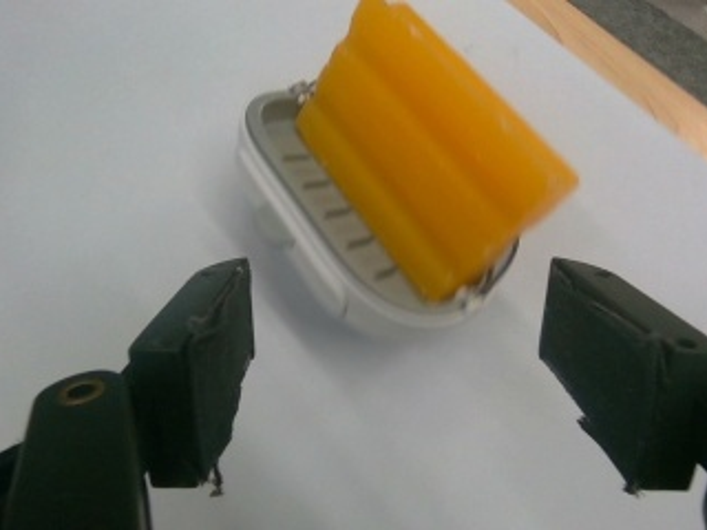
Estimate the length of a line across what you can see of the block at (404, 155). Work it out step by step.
Real size ≈ 7.1 cm
Edges: (354, 204), (483, 79)
Size in the image = √((483 - 354)² + (204 - 79)²) = 180 px
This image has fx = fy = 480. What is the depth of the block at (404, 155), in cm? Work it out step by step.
Distance = focal length × real size / size in the image = 480 × 7.1 / 180 = 18.9 cm
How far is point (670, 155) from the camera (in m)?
0.278
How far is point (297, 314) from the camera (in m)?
0.225
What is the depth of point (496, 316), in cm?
23.1
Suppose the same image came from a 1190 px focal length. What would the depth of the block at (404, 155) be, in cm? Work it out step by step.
Distance = focal length × real size / size in the image = 1190 × 7.1 / 180 = 46.9 cm
